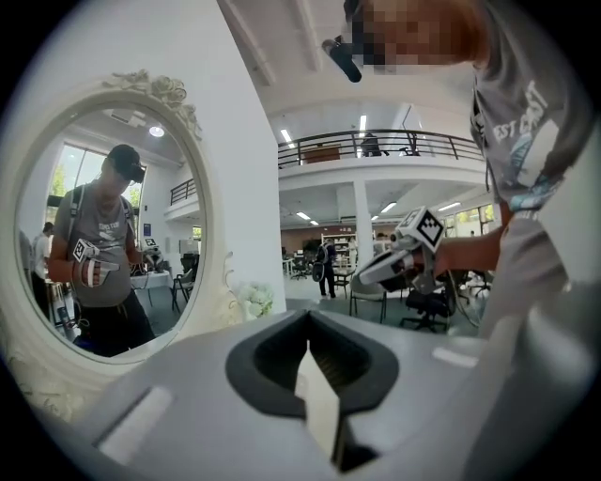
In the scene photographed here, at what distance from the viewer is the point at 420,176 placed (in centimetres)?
244.0

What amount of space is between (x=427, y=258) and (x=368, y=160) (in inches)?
125.47

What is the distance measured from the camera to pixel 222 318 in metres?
0.41

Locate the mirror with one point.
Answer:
(104,236)

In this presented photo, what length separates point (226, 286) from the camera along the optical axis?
0.45 metres

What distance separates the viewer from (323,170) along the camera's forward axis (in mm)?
2809

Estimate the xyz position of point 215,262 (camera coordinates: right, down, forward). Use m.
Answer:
(-0.279, 0.067, 0.411)

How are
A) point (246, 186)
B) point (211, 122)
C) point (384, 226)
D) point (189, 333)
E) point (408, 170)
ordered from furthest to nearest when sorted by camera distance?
1. point (384, 226)
2. point (408, 170)
3. point (246, 186)
4. point (211, 122)
5. point (189, 333)

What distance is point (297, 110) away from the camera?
3.61m

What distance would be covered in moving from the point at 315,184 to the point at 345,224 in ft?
10.08

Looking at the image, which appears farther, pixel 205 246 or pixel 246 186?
pixel 246 186

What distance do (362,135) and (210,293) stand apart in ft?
14.30

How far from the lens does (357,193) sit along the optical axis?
8.664ft

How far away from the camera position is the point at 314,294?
374.4 centimetres

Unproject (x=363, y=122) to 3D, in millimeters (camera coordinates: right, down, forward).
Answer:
(2325, -4525, 4189)

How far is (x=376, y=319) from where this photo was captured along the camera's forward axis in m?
2.06

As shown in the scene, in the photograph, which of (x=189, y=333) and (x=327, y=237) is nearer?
(x=189, y=333)

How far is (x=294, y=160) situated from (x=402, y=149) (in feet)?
9.07
